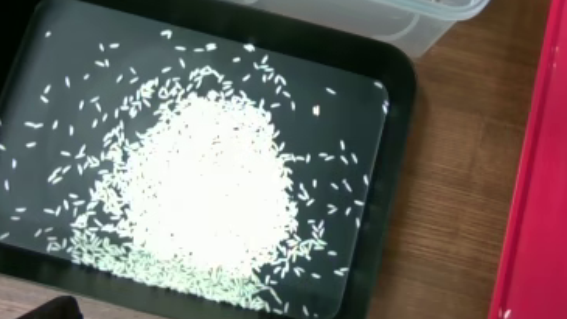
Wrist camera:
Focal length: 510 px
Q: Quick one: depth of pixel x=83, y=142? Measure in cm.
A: 34.2 cm
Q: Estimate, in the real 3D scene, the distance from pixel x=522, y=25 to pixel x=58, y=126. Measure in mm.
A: 329 mm
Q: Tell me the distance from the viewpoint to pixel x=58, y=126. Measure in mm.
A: 345 mm
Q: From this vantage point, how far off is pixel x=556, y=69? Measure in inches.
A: 13.4 in
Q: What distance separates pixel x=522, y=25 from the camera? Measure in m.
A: 0.348 m
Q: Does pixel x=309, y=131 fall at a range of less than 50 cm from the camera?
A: Yes
